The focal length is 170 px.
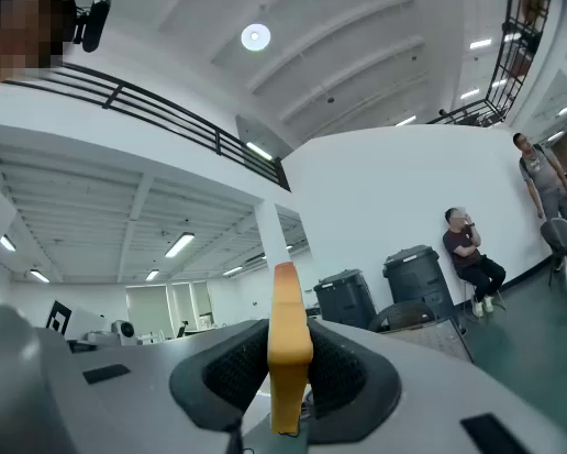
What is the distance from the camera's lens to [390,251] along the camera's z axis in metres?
2.095

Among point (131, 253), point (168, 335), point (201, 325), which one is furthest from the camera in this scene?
point (201, 325)

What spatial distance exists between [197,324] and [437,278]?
281.35 inches

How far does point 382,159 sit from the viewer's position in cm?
232.4

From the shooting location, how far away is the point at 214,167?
1856 millimetres

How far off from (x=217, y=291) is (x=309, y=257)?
413.1 cm

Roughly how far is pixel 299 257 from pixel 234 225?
9.354 ft

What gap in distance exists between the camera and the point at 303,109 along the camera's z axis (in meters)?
5.044

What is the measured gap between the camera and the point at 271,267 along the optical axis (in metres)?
2.096

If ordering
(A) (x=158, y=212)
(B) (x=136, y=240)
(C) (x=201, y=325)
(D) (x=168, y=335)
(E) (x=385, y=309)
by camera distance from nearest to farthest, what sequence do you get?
1. (E) (x=385, y=309)
2. (A) (x=158, y=212)
3. (B) (x=136, y=240)
4. (D) (x=168, y=335)
5. (C) (x=201, y=325)

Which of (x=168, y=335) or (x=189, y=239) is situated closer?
(x=189, y=239)

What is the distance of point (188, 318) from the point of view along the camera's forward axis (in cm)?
524.9

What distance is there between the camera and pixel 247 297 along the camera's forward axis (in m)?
6.465

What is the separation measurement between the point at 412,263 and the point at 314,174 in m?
2.253

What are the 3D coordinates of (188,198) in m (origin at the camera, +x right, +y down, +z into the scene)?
(-1.323, -0.412, 2.131)

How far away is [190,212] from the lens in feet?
8.022

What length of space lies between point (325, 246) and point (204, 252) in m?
2.951

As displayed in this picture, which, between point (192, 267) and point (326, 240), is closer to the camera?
point (326, 240)

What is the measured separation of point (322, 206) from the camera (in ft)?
9.306

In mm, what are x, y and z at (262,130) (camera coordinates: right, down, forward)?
(-587, -2656, 4217)

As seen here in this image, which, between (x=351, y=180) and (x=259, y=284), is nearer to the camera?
(x=351, y=180)

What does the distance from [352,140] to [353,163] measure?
47.6 cm

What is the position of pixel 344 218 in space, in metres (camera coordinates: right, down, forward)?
(0.980, -0.149, 2.575)
